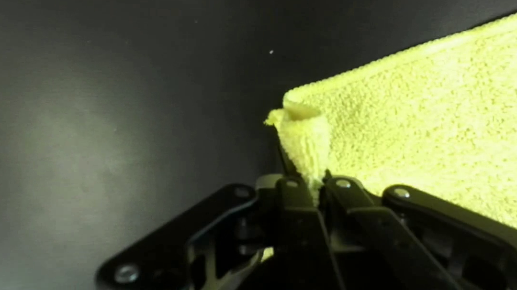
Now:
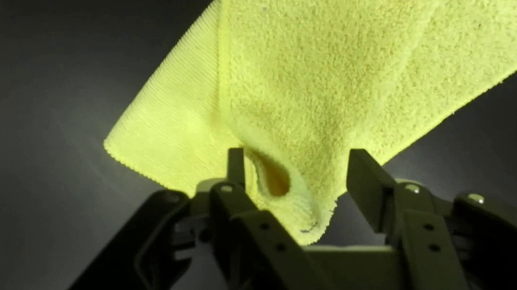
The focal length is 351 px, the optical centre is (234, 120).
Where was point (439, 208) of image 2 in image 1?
on the gripper
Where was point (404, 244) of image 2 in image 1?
on the gripper
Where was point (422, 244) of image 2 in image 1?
on the gripper
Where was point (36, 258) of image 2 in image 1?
out of view
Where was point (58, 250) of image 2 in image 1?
out of view
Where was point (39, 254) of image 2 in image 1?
out of view
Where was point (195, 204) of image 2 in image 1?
on the gripper
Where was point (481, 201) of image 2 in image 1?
on the gripper
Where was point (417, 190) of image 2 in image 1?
on the gripper
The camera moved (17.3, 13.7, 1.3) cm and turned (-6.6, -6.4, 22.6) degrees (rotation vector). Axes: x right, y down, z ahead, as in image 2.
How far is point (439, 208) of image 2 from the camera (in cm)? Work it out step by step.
Same point in image 1: it moves with the camera, so can't triangulate
Depth ≈ 11.9 cm
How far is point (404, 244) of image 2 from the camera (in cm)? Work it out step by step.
Same point in image 1: it moves with the camera, so can't triangulate
Depth ≈ 9.1 cm
